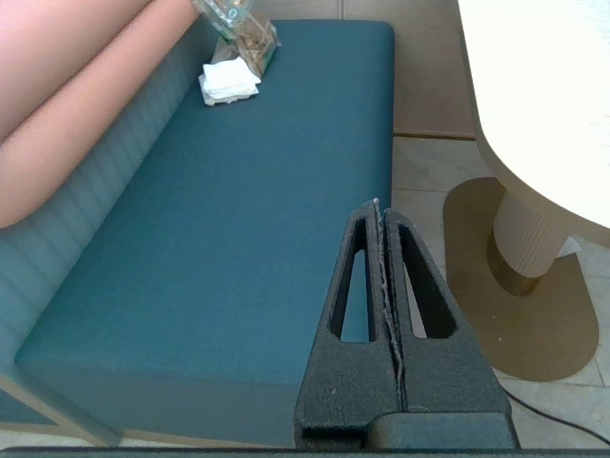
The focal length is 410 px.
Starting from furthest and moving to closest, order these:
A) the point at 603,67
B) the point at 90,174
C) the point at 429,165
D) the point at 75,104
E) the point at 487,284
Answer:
the point at 429,165, the point at 487,284, the point at 90,174, the point at 75,104, the point at 603,67

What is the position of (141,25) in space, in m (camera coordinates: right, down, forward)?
(-0.306, -0.384, 0.811)

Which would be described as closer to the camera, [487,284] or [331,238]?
[331,238]

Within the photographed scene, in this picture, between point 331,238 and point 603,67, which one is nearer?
point 603,67

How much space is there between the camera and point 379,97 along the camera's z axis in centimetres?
104.6

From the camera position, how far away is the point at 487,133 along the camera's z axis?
0.409 meters

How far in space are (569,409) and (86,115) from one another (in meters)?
1.181

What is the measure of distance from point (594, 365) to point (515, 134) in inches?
35.86

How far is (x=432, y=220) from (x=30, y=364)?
3.710ft

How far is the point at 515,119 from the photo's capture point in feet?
1.382

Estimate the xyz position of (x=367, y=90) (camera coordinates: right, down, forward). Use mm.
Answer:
(165, -358, 1062)

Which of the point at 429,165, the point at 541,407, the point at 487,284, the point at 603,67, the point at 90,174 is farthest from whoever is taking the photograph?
the point at 429,165

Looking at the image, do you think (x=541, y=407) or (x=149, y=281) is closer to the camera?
(x=149, y=281)

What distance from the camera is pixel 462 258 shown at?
1.225 m

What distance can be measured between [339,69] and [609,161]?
88.4 cm

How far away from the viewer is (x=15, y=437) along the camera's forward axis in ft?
3.180

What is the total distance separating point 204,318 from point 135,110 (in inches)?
19.94

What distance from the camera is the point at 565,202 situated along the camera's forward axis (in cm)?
33.8

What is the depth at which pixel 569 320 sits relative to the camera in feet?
3.466

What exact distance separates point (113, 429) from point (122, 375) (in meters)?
0.326

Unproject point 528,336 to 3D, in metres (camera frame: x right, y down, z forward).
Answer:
(0.590, 0.283, 1.038)

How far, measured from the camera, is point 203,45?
1.160m

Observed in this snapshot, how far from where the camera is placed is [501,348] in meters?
1.025
